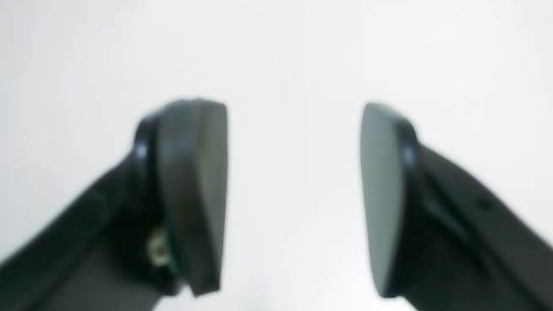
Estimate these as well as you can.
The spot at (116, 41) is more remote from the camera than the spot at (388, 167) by 4 in.
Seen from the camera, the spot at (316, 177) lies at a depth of 9 in.
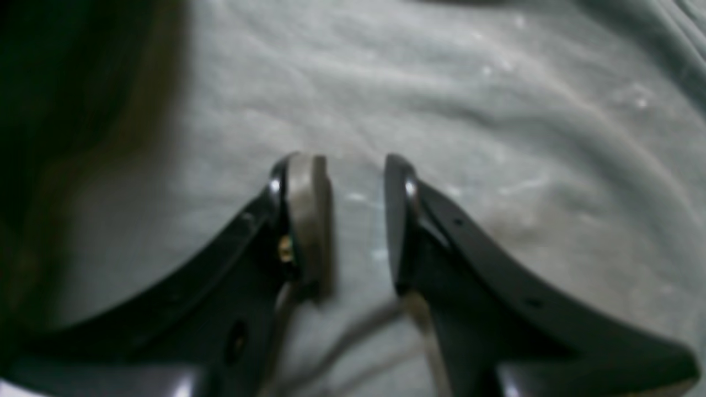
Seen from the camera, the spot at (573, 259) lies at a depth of 5 in.
